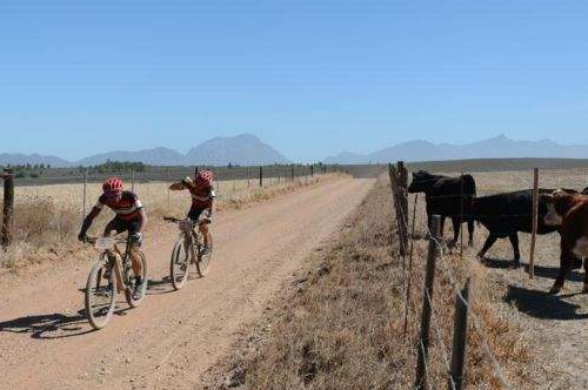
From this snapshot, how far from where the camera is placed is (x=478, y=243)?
48.6 ft

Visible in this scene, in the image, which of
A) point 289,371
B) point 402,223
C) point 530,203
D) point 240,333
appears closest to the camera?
point 289,371

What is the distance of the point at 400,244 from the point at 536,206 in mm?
3059

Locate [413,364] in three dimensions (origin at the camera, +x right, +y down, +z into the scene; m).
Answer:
(1.13, 1.61, 5.75)

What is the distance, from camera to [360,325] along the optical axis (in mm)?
6819

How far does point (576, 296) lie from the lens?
9701 mm

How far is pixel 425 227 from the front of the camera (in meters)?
15.7

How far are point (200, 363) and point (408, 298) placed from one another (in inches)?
98.2

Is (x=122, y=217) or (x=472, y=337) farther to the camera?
(x=122, y=217)

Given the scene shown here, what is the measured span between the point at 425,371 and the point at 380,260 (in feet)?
21.7

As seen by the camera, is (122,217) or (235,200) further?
(235,200)

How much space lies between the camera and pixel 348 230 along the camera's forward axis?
1720 cm

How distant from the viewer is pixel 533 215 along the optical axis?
1162cm

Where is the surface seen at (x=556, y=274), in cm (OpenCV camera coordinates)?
(505, 152, 1158)

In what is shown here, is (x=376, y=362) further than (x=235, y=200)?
No

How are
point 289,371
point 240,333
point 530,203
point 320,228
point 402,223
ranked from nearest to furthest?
point 289,371 < point 240,333 < point 402,223 < point 530,203 < point 320,228

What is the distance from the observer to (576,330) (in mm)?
7880

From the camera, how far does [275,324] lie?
8.16 meters

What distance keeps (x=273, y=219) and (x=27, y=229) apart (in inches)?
373

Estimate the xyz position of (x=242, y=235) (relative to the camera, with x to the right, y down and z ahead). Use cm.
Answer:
(-143, 113, 1689)

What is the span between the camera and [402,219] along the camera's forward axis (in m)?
10.1

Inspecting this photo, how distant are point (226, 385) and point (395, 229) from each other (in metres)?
8.22

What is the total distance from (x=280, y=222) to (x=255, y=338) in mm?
12435
